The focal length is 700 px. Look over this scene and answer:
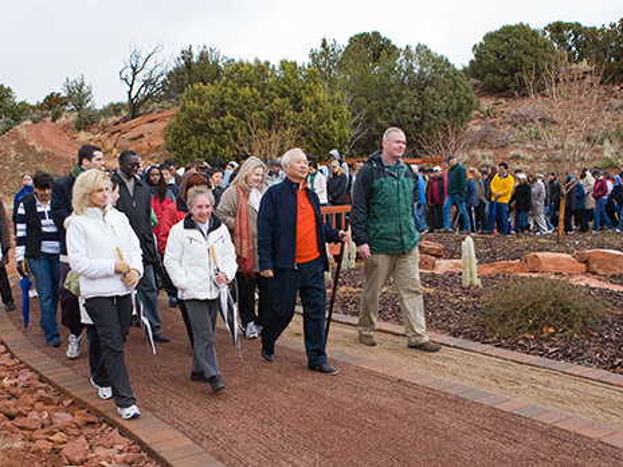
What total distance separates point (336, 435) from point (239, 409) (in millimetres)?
906

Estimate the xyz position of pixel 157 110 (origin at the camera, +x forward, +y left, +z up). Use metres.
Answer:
(51.16, 11.09, 8.87)

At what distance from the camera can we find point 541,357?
6.43m

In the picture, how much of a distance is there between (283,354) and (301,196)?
1607 mm

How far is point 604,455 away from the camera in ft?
13.5

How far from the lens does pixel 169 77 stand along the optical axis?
51857 millimetres

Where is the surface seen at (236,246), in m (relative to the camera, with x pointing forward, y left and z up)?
(7.12, 0.75, -0.13)

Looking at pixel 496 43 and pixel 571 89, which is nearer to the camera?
pixel 571 89

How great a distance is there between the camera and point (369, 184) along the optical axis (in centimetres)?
680

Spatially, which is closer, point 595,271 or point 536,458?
point 536,458

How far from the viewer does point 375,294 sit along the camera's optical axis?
275 inches

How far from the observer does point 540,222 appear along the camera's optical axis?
59.2 feet

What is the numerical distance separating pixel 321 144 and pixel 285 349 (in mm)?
28574

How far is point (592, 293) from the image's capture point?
28.4 feet

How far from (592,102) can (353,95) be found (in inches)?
1094

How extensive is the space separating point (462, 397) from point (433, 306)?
3.33 meters

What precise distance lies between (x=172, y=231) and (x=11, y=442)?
1.94 m

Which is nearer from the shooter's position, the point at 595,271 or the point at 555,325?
the point at 555,325

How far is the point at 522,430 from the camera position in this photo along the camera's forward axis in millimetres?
4545

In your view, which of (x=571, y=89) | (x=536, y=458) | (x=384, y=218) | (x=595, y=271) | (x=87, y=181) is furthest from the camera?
(x=571, y=89)

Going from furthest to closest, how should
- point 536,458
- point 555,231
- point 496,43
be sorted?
1. point 496,43
2. point 555,231
3. point 536,458

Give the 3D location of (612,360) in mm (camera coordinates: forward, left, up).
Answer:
(6207, -2700, -1137)

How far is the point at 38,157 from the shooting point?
42905 millimetres
